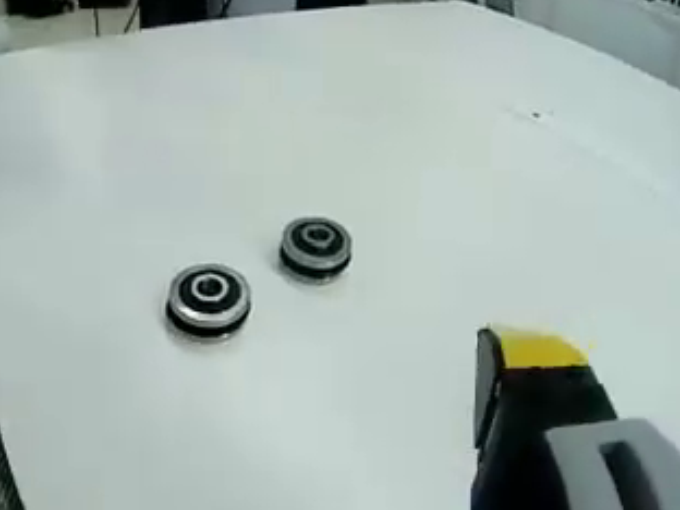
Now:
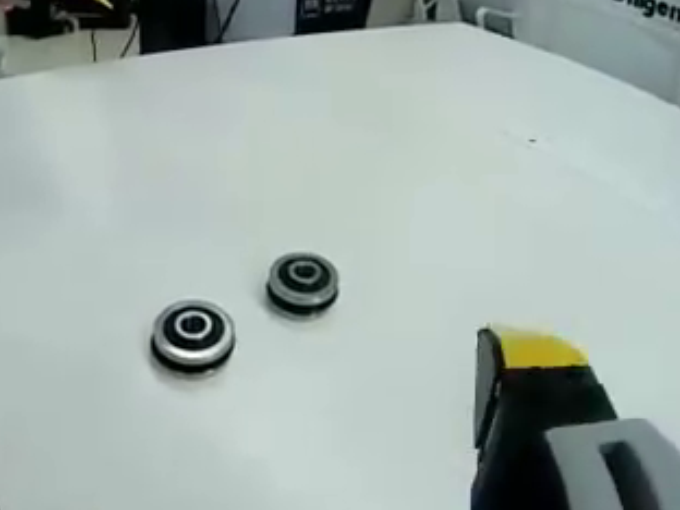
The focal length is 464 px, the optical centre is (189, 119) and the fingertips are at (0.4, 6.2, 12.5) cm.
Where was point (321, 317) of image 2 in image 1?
[334, 281]
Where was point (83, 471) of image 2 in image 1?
[100, 438]
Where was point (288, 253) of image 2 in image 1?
[301, 217]
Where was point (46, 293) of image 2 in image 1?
[58, 261]
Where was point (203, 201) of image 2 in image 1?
[213, 170]
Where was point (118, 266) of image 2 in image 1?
[130, 234]
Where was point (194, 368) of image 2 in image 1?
[209, 331]
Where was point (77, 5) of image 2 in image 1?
out of view
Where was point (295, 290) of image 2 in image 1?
[309, 254]
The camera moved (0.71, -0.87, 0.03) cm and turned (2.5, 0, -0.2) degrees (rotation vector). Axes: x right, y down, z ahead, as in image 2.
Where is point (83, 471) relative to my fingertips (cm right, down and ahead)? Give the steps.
Same point in image 1: (100, 438)
Lens distortion: too large to triangulate
Estimated depth ≈ 15.8 cm
Right of the camera ≈ -4.7 cm
Down from the camera ≈ 15.6 cm
Offset = (right, down, depth) − fingertips = (-4.7, 15.6, 15.8) − (0.4, 6.2, 12.5) = (-5.1, 9.4, 3.3) cm
Is that point where the fingertips would close? no
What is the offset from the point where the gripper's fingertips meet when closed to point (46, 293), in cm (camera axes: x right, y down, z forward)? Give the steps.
Same point in image 1: (58, 261)
Lens distortion: too large to triangulate
Estimated depth ≈ 26.4 cm
Right of the camera ≈ -8.9 cm
Down from the camera ≈ 10.8 cm
Offset = (right, down, depth) − fingertips = (-8.9, 10.8, 26.4) − (0.4, 6.2, 12.5) = (-9.3, 4.6, 13.9) cm
Is that point where the fingertips would close? no
